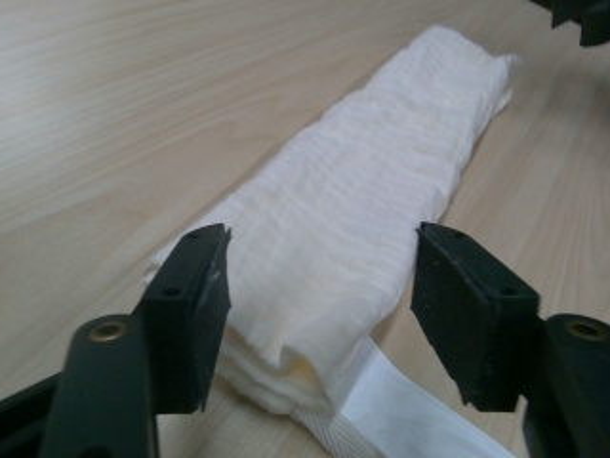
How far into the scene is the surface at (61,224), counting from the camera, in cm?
~15.1 cm

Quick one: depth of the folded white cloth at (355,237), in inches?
~6.1 in

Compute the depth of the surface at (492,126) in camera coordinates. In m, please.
~0.274 m

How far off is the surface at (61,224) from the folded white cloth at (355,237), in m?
~0.110 m

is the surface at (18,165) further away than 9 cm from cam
yes

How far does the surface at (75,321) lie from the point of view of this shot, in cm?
~13.1 cm

